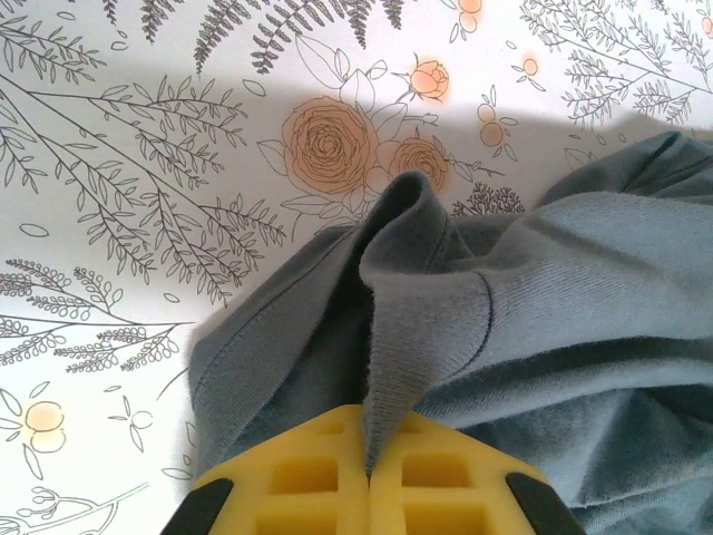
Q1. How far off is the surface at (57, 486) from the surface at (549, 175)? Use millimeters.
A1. It comes to 241 mm.

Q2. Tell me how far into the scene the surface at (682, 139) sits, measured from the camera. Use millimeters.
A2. Roughly 206 mm from the viewpoint.

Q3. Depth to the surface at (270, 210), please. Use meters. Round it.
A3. Maybe 0.17 m.

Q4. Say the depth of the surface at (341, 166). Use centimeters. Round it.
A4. It's roughly 18 cm from the lens.

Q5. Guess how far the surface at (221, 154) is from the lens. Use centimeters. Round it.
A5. Roughly 16 cm from the viewpoint.

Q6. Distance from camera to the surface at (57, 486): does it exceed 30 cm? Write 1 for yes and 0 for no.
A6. 0

